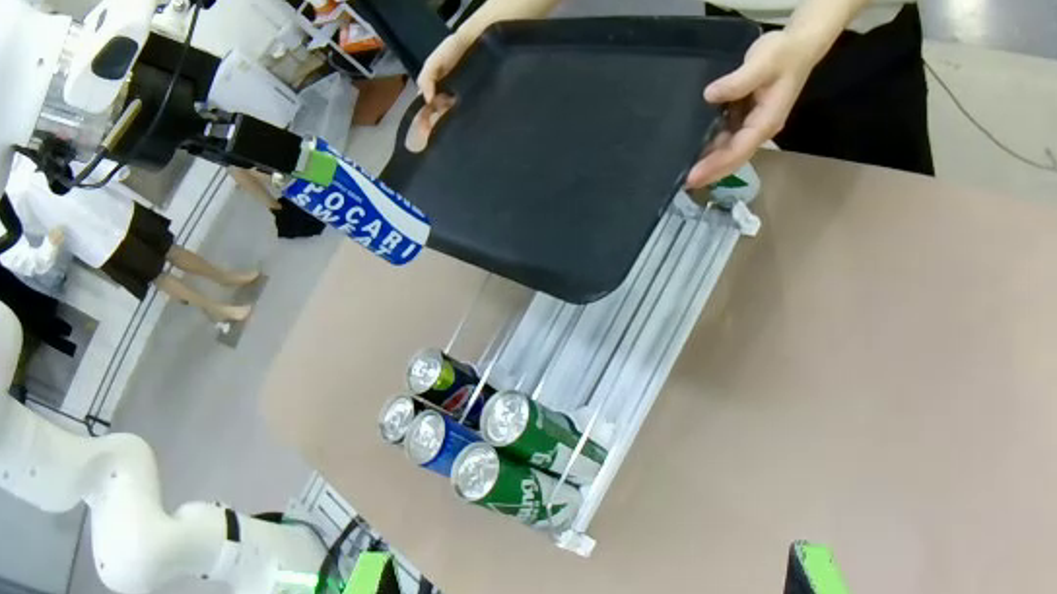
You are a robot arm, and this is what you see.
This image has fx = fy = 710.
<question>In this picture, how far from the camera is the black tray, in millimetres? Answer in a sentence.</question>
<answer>From the viewpoint of this photo, the black tray is 637 mm away.</answer>
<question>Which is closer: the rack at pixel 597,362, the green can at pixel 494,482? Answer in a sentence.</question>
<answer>Between the green can at pixel 494,482 and the rack at pixel 597,362, the nearer to the camera turns out to be the green can.</answer>
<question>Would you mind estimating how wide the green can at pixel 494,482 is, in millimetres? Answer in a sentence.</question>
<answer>From the image, the width of the green can at pixel 494,482 is estimated at 46 mm.</answer>
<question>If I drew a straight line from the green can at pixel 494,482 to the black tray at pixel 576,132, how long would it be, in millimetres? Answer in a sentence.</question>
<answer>As the crow flies, the green can at pixel 494,482 to the black tray at pixel 576,132 is 323 mm.</answer>
